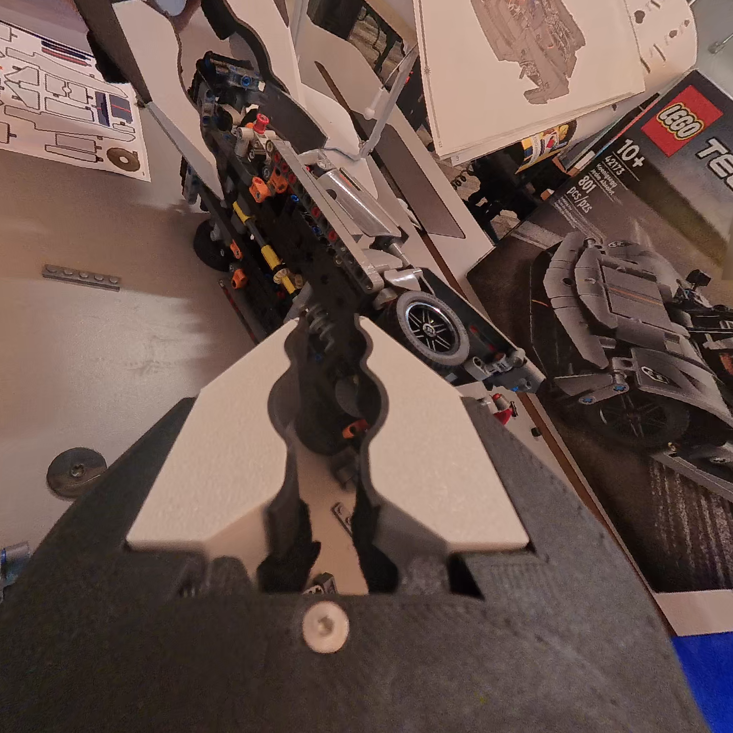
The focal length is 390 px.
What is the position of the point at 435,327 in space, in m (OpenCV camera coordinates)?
(0.029, -0.018, 0.179)

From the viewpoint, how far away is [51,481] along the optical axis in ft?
0.551

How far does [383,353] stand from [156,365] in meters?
0.176

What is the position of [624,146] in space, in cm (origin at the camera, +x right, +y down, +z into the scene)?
(23.5, -20.5, 38.3)

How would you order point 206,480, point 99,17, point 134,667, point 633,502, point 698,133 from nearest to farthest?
point 134,667 < point 206,480 < point 99,17 < point 698,133 < point 633,502

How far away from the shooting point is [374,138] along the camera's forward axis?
1.565ft

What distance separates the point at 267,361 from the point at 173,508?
0.047 meters

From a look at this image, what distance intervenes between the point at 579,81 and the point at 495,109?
8.2 centimetres

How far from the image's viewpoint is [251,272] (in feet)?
0.824

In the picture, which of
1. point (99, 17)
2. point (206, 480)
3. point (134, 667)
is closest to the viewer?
point (134, 667)

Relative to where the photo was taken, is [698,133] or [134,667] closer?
[134,667]

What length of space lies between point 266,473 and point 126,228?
27.0 centimetres

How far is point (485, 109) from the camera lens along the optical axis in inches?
13.70

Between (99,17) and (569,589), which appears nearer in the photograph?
(569,589)

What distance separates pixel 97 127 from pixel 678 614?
670mm

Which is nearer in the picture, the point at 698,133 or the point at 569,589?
the point at 569,589

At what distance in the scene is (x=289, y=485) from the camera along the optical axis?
72mm

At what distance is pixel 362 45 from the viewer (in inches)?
95.71

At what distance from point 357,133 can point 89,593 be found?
25.26 inches

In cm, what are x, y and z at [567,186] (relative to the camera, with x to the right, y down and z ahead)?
(20.4, -18.8, 42.2)

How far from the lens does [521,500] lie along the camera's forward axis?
7.4 cm

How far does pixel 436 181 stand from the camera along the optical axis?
2.099ft

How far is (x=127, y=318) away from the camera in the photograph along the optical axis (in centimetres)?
22.8
